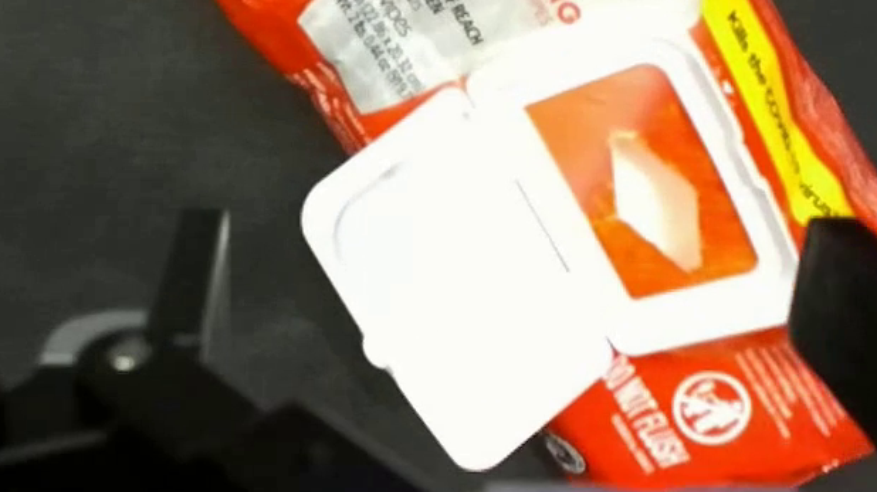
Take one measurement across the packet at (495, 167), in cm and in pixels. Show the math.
True size ≈ 15.7 cm
Opposite edges: (320, 258), (780, 20)
Apparent size = √((780 − 320)² + (258 − 20)²) = 518 px
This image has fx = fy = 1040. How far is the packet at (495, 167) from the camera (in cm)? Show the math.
Depth = focal length × true size / apparent size = 1040 × 15.7 / 518 = 31.5 cm
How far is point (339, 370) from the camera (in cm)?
37.1
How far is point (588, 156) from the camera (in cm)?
31.0
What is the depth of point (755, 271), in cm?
32.8
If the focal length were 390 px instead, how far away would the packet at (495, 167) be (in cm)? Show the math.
Depth = focal length × true size / apparent size = 390 × 15.7 / 518 = 11.8 cm
